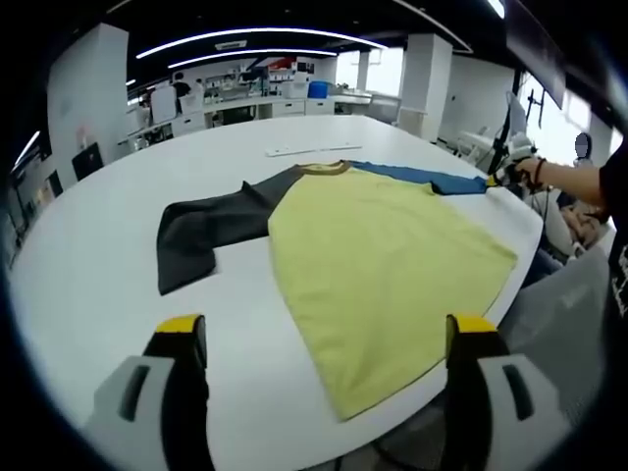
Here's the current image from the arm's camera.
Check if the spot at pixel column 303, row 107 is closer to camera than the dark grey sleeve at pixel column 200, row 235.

no

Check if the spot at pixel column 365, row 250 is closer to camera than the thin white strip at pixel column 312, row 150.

yes

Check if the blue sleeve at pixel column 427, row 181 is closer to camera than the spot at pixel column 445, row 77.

yes

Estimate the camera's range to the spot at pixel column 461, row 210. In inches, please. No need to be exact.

roughly 15 inches

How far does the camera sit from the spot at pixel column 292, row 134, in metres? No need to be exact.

roughly 0.69 metres

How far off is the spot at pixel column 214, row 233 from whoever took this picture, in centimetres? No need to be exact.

roughly 27 centimetres

